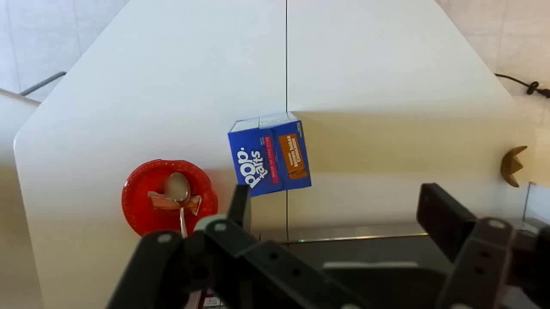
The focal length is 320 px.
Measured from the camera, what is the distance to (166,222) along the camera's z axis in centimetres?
53.9

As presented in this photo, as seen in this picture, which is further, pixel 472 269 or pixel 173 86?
pixel 173 86

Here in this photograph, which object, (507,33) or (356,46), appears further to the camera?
(507,33)

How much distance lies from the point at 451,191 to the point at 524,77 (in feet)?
3.63

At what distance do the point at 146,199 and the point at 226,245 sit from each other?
0.47 metres

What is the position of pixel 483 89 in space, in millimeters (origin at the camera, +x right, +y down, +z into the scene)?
(354, -115, 540)

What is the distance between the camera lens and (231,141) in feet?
1.31

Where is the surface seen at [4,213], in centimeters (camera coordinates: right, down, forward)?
(-103.2, 21.9, 119.7)

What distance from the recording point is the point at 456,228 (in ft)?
0.42

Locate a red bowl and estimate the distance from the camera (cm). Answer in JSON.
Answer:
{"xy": [137, 210], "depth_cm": 51.4}

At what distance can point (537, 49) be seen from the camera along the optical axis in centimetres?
129.7

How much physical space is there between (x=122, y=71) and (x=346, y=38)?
366mm

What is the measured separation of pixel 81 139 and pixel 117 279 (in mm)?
265

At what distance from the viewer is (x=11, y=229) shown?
1.21m

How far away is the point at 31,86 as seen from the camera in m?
1.29

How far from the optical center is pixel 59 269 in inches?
22.76

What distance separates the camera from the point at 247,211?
0.14m

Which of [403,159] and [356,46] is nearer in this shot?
[356,46]
